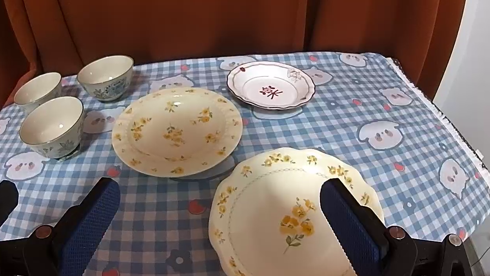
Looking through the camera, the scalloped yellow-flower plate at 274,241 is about 243 mm away.
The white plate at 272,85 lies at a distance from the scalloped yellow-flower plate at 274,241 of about 328 mm.
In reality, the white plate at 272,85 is 171 mm wide.
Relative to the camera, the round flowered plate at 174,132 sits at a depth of 391 mm.
